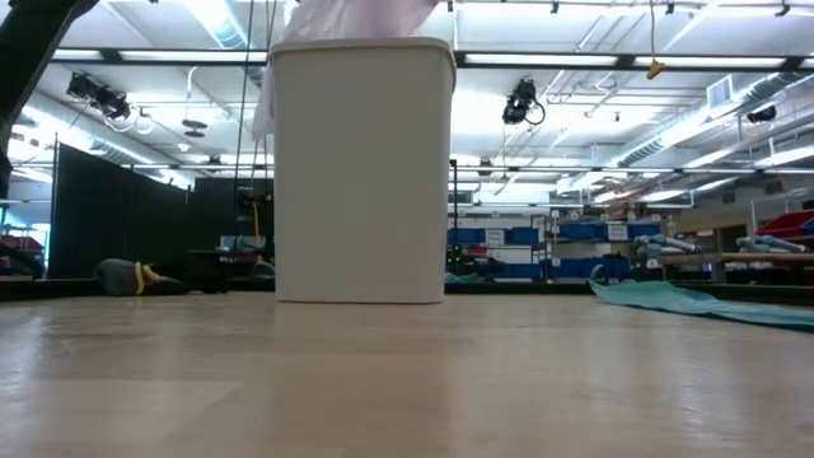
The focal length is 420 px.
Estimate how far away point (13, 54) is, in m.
0.408
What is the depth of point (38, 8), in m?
0.423
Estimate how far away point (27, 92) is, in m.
0.426
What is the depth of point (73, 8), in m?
0.443
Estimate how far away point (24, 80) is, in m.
0.412
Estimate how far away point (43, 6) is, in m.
0.426
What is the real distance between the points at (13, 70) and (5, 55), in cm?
1.5
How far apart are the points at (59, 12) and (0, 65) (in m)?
0.081
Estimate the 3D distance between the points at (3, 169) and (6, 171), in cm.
2.2
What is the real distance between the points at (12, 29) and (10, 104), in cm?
7.6
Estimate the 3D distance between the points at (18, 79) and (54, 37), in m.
0.058
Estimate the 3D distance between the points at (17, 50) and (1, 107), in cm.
6.1
